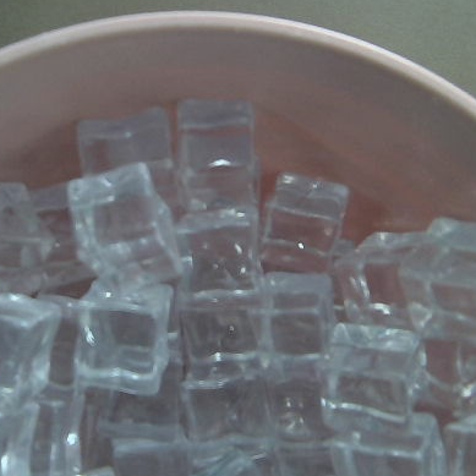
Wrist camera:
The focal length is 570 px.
How wide must the gripper open to fit around the cube @ (306, 207)?

~2.2cm

How far back from the lens is the cube @ (306, 207)?

~16.1cm

